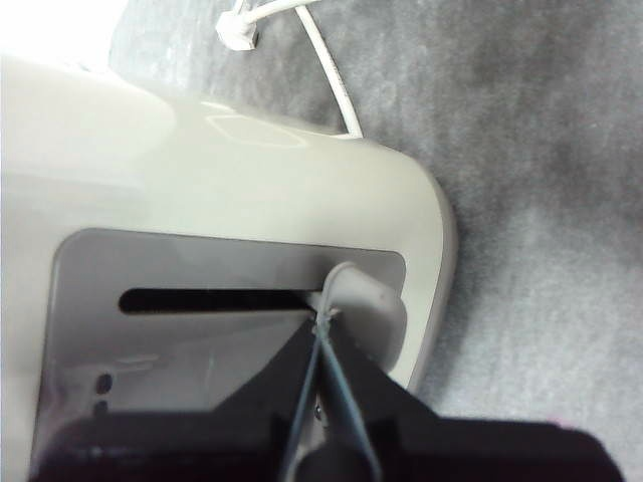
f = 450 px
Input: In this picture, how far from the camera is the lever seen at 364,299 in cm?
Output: 13.8 centimetres
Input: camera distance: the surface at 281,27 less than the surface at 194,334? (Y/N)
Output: N
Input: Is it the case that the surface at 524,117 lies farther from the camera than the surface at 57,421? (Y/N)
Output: Y
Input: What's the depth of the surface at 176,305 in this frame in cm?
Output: 12.0 centimetres
